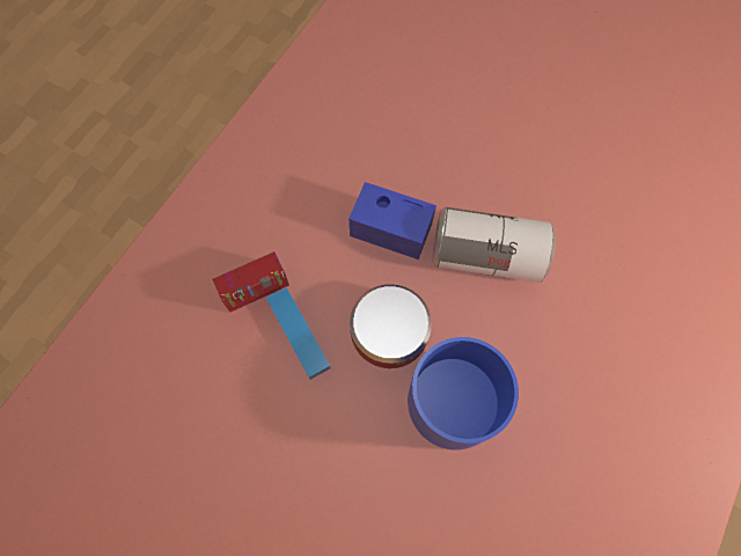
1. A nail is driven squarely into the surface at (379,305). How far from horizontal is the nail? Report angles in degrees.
90
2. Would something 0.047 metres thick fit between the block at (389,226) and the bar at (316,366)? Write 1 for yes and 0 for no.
1
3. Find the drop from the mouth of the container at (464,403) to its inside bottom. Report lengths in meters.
0.072
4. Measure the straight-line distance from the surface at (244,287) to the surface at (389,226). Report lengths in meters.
0.167
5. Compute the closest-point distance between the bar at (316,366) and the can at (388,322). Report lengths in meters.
0.033
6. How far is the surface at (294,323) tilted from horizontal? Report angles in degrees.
0
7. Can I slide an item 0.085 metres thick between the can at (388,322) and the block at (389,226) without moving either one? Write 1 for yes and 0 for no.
0
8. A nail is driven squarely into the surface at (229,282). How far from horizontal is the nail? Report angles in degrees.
90
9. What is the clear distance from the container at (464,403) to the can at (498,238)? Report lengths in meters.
0.089
